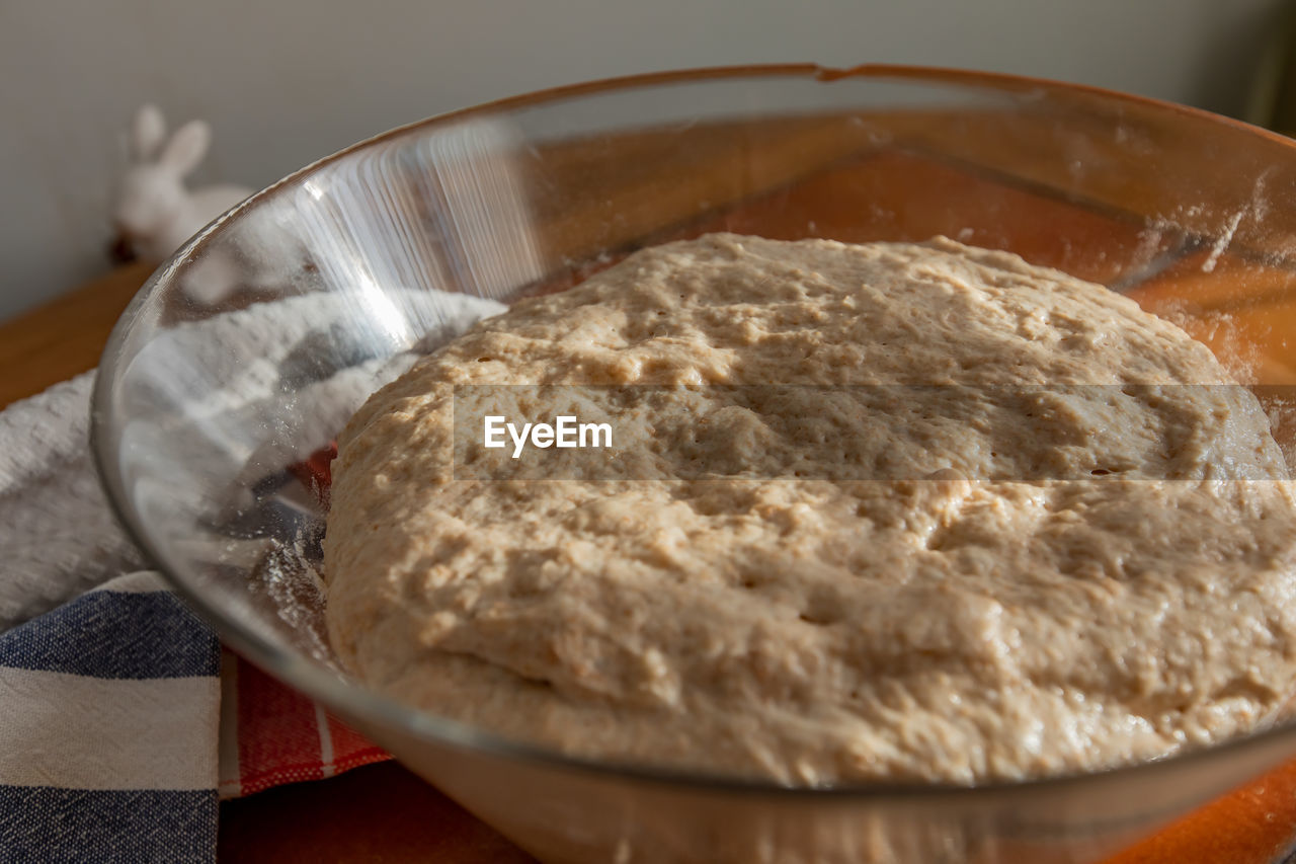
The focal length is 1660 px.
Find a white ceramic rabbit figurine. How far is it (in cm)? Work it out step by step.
Location: (165, 188)
Edge pixels: (160, 262), (161, 111)
Size in pixels = √((161 − 160)² + (262 − 111)²) = 151 px
Real size ≈ 7.0 cm
Depth = focal length × real size ÷ size in pixels = 1660 × 7.0 ÷ 151 = 77.0 cm
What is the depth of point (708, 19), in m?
0.94
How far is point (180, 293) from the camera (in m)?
0.47
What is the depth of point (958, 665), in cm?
37.8
